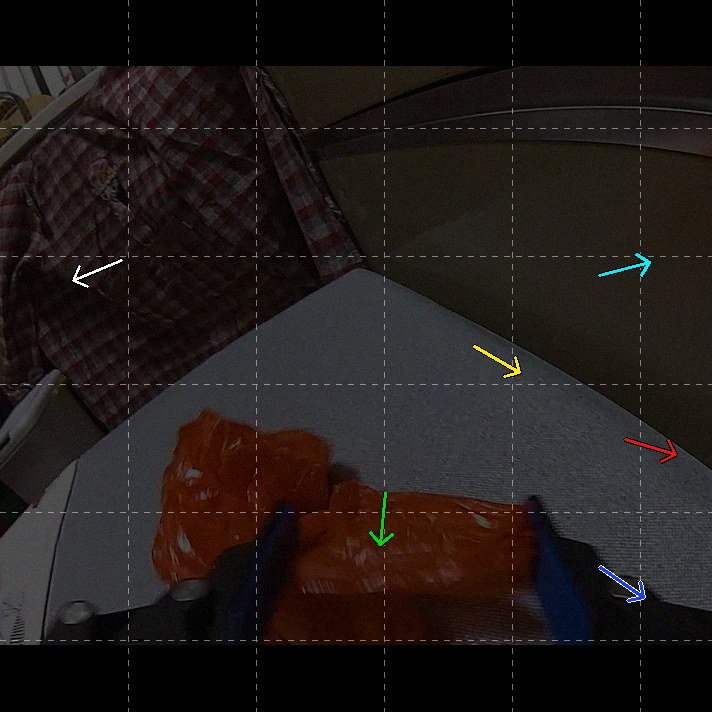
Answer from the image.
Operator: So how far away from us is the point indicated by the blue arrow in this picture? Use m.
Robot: 0.059 m or so.
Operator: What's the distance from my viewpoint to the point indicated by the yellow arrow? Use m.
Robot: It's roughly 0.203 m from the lens.
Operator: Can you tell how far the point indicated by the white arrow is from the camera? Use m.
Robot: About 0.719 m.
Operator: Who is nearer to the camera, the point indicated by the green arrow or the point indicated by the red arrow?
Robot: The point indicated by the green arrow is closer.
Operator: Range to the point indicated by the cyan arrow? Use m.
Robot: That's 0.123 m.
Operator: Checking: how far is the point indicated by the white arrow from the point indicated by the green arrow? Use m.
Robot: Looks like 0.881 m.
